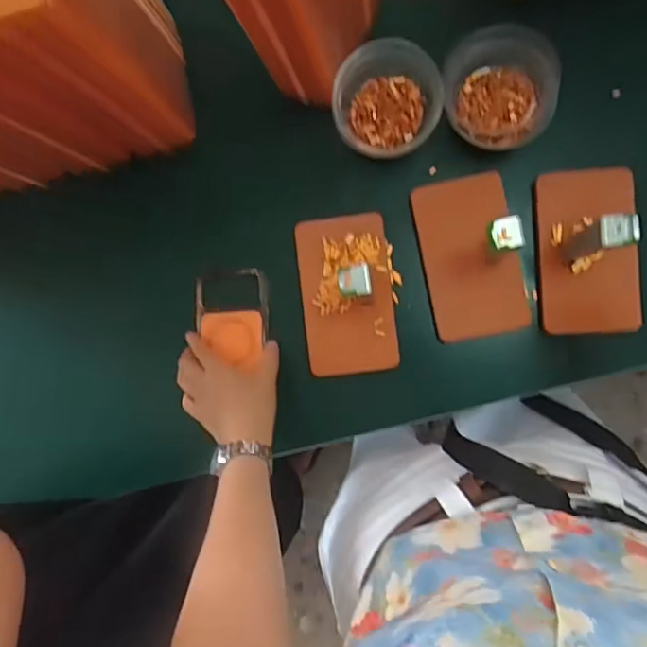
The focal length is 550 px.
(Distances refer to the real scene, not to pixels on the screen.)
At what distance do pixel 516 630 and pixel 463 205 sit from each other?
0.454m

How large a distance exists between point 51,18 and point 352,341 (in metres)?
0.386

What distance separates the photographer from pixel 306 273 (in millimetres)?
606

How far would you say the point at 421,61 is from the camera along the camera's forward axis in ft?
1.811

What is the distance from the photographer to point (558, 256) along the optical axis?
0.578m

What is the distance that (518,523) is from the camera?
327 mm

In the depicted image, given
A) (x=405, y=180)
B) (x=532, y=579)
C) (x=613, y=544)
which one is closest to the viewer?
(x=532, y=579)

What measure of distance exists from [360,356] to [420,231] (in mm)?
151

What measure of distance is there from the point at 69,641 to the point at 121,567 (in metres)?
0.079

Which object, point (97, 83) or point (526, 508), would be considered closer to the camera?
point (526, 508)

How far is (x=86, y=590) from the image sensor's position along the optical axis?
0.464 m

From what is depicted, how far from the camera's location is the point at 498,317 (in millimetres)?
590

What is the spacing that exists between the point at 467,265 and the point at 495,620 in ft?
1.382

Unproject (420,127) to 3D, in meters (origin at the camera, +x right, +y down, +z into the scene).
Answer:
(0.102, -0.207, 0.579)

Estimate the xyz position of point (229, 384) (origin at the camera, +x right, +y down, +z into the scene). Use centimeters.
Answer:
(-9.2, 6.0, 53.9)

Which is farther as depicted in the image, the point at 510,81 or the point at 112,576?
the point at 510,81

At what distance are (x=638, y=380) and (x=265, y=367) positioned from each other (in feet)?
3.152

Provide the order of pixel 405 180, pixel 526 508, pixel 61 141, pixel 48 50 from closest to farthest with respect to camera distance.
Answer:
pixel 526 508 → pixel 48 50 → pixel 61 141 → pixel 405 180

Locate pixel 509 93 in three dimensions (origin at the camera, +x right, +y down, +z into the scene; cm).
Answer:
(19.2, -23.8, 56.8)

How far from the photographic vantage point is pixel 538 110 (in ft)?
1.818

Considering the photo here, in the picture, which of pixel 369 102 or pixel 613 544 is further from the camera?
pixel 369 102

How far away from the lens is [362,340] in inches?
23.50

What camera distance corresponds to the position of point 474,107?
574 mm
